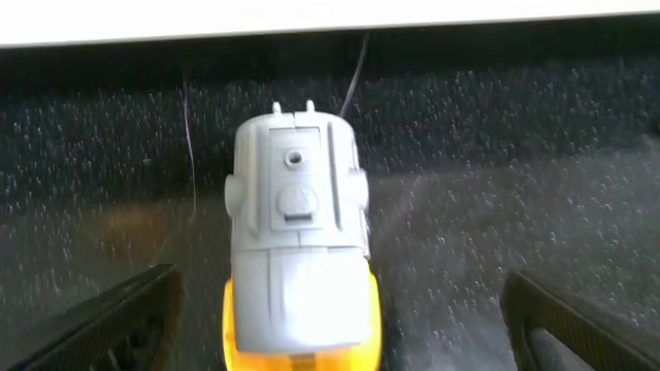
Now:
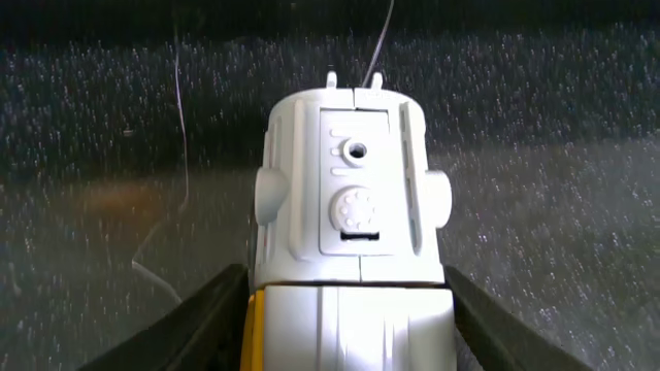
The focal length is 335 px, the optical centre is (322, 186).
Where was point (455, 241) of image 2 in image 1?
[417, 243]
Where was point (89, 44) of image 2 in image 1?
[114, 91]
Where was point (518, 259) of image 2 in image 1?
[471, 256]
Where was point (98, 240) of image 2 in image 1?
[122, 249]
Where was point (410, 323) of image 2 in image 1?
moved
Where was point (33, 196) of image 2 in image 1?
[69, 214]
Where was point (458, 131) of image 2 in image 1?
[420, 152]
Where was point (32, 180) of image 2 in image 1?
[69, 202]
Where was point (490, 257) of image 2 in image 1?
[447, 255]
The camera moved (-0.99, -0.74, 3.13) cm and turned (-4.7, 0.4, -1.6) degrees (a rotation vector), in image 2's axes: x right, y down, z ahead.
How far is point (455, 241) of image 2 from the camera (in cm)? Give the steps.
Match in image 1: (417, 243)
Lens distortion: small
Corrected for the turn = (417, 243) rotated by (4.7, -0.4, 1.6) degrees = (412, 218)
Shift in x = 412 − 455 = -43 px
Pixels from centre = 412 − 322 = 90 px
Depth = (focal length × move right − pixels from centre × move ahead) / shift = (335 × (-0.99) − 90 × 3.13) / (-43) = (-331.65 − 281.7) / (-43) = -613.35 / (-43) = 14.3 cm
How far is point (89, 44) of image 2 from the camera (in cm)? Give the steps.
Match in image 1: (114, 91)
Lens distortion: small
Corrected for the turn = (114, 91) rotated by (4.7, -0.4, 1.6) degrees = (108, 54)
Shift in x = 108 − 89 = 19 px
Pixels from centre = 108 − 322 = -214 px
Depth = (focal length × move right − pixels from centre × move ahead) / shift = (335 × (-0.99) − (-214) × 3.13) / 19 = (-331.65 − (-669.82)) / 19 = 338.17 / 19 = 17.8 cm
